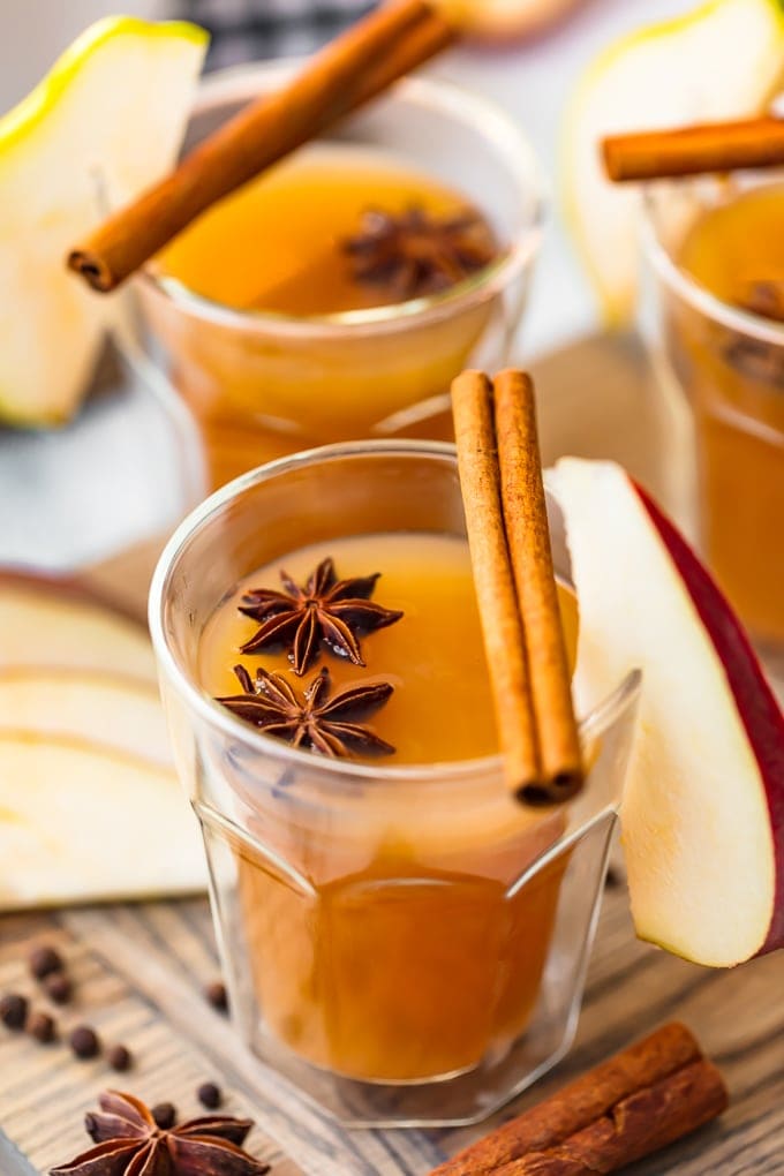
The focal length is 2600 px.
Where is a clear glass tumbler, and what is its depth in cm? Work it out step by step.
Location: (381, 856)
Edge pixels: (268, 465), (466, 1118)
Size in the image = √((466 − 268)² + (1118 − 465)²) = 682 px
Actual size ≈ 12.0 cm
Distance from the camera = focal length × actual size ÷ size in the image = 2600 × 12.0 ÷ 682 = 45.7 cm
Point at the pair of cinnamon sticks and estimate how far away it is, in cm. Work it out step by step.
Location: (515, 582)
Edge pixels: (483, 374), (547, 801)
Size in the image = √((547 − 483)² + (801 − 374)²) = 432 px
Actual size ≈ 7.0 cm
Distance from the camera = focal length × actual size ÷ size in the image = 2600 × 7.0 ÷ 432 = 42.1 cm
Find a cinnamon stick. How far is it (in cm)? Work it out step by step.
Location: (536, 586)
Edge pixels: (507, 370), (564, 798)
Size in the image = √((564 − 507)² + (798 − 370)²) = 432 px
Actual size ≈ 7.0 cm
Distance from the camera = focal length × actual size ÷ size in the image = 2600 × 7.0 ÷ 432 = 42.1 cm
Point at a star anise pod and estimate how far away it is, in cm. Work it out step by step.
Location: (311, 713)
Edge pixels: (218, 699), (394, 748)
Size in the image = √((394 − 218)² + (748 − 699)²) = 183 px
Actual size ≈ 3.0 cm
Distance from the camera = focal length × actual size ÷ size in the image = 2600 × 3.0 ÷ 183 = 42.6 cm
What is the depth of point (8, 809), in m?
0.524
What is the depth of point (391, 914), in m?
0.441
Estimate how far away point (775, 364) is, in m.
0.548
